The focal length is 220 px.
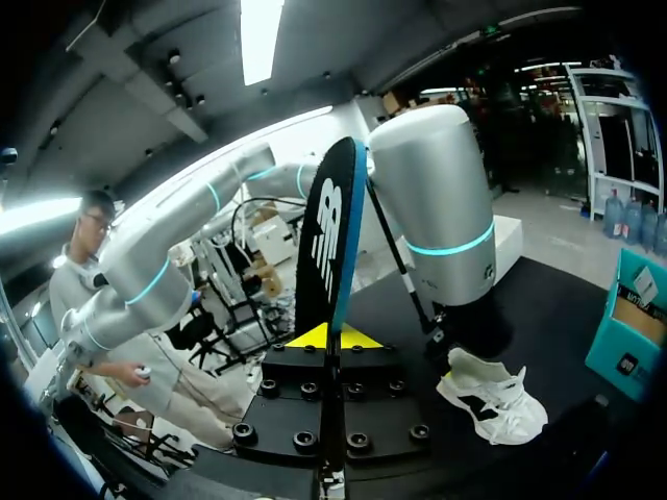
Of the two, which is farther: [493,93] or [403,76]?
[403,76]

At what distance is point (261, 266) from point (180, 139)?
3.368 meters

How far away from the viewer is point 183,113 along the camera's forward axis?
89.86 inches

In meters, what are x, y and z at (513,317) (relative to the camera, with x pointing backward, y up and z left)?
(-0.428, -0.196, -0.487)

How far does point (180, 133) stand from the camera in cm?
341.4

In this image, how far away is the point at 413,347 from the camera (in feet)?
1.709

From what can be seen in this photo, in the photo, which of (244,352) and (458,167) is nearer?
(458,167)

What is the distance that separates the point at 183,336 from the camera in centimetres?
174.6

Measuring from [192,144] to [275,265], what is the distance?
322.7 cm

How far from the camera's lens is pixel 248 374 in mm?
1572

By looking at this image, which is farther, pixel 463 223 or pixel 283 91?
pixel 283 91

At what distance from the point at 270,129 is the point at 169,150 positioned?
2363mm

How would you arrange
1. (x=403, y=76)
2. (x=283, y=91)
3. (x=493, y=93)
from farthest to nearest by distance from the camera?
(x=283, y=91) → (x=403, y=76) → (x=493, y=93)

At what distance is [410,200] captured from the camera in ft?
0.535

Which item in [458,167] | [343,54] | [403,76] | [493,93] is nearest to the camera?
[458,167]

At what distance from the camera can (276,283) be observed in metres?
2.839

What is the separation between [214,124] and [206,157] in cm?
76.8

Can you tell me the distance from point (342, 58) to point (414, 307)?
4.743 meters

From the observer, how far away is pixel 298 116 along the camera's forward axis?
409.3 cm

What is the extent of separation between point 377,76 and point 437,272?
5201mm

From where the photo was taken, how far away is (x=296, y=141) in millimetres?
4272

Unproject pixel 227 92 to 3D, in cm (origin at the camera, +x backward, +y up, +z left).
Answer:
(-293.8, 275.8, 191.7)

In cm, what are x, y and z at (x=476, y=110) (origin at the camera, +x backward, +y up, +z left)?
(-239.0, 205.5, -218.9)
